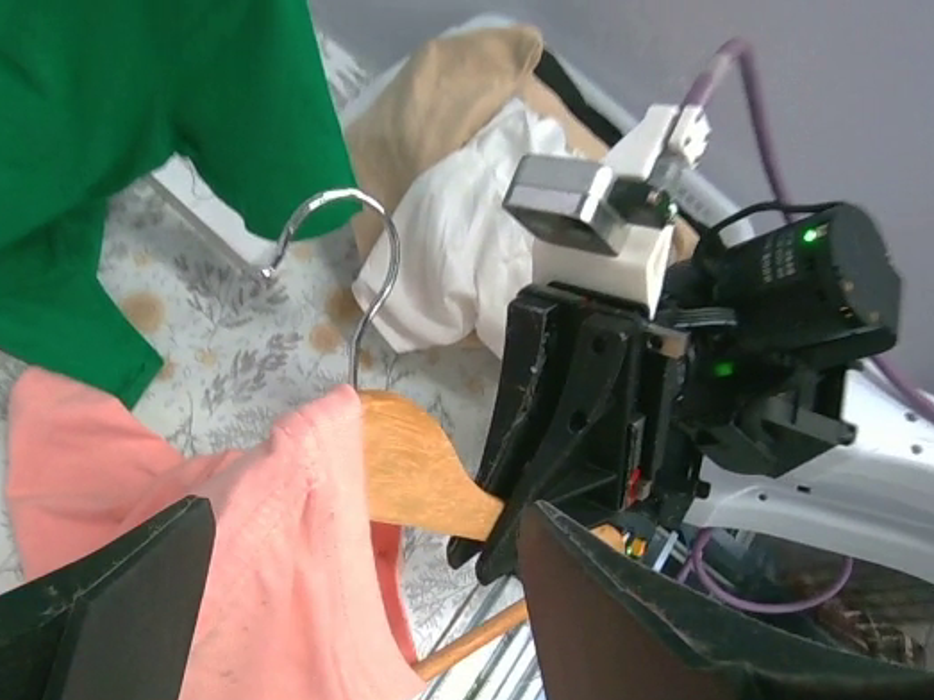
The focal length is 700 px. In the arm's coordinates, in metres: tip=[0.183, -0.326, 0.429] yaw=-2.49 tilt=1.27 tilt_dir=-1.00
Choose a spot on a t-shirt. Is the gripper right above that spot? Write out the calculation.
T-shirt: at (304, 658)
Where the gripper would land: (303, 565)
Error right in the picture ≈ 0.006 m
Error up in the picture ≈ -0.025 m
Picture right, in the arm's axes = (cos(yaw), sin(yaw)) = (cos(-2.49), sin(-2.49)) = (-0.795, -0.606)
Picture up, in the arm's axes = (-sin(yaw), cos(yaw)) = (0.606, -0.795)
Move = error right × picture right + error up × picture up = 0.006 × (-0.795, -0.606) + (-0.025) × (0.606, -0.795) = (-0.020, 0.016) m
New position = tip + move = (0.183, -0.326) + (-0.020, 0.016) = (0.163, -0.310) m
Distance to move = √((-0.020)² + 0.016²) = 0.026 m
Lined up (within 0.02 m)? 0.026 ≥ 0.02, so no
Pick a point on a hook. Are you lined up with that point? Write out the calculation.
Hook: at (372, 313)
Where the gripper would land: (303, 565)
Error right in the picture ≈ 0.091 m
Error up in the picture ≈ 0.253 m
Picture right, in the arm's axes = (cos(yaw), sin(yaw)) = (cos(-2.49), sin(-2.49)) = (-0.795, -0.606)
Picture up, in the arm's axes = (-sin(yaw), cos(yaw)) = (0.606, -0.795)
Move = error right × picture right + error up × picture up = 0.091 × (-0.795, -0.606) + 0.253 × (0.606, -0.795) = (0.081, -0.256) m
New position = tip + move = (0.183, -0.326) + (0.081, -0.256) = (0.264, -0.582) m
Distance to move = √(0.081² + (-0.256)²) = 0.269 m
Lined up (within 0.02 m)? 0.269 ≥ 0.02, so no
